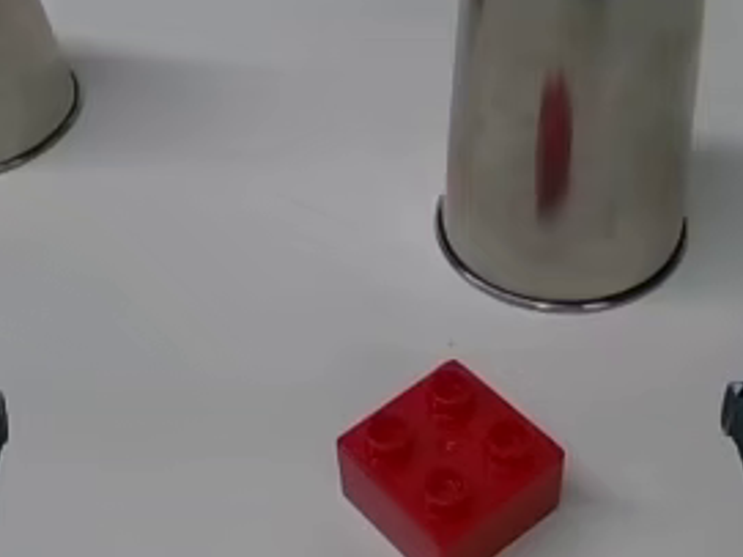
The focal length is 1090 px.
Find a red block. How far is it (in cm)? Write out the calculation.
Location: (451, 470)
Opposite edges: (387, 403), (517, 537)
Apparent size = √((517 - 387)² + (537 - 403)²) = 187 px
True size ≈ 3.4 cm
Distance = focal length × true size / apparent size = 1090 × 3.4 / 187 = 19.8 cm
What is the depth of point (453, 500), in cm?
18.8
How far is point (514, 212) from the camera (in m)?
0.232
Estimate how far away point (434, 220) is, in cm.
26.5
